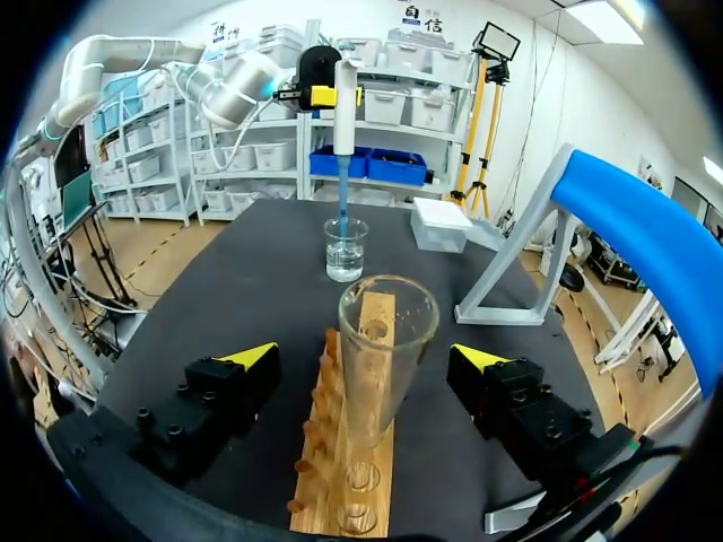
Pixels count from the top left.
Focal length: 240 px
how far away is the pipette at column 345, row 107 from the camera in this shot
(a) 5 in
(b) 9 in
(b) 9 in
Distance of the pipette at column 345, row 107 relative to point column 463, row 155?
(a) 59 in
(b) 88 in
(a) 59 in
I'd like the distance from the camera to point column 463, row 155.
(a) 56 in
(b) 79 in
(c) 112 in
(a) 56 in
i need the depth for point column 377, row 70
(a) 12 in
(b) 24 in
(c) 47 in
(c) 47 in
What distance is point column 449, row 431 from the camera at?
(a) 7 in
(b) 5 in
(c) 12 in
(a) 7 in
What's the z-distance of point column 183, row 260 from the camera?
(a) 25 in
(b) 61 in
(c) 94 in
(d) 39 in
(b) 61 in
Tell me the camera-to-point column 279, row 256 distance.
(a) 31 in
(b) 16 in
(b) 16 in
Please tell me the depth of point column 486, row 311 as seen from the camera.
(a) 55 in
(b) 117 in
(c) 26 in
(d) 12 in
(d) 12 in
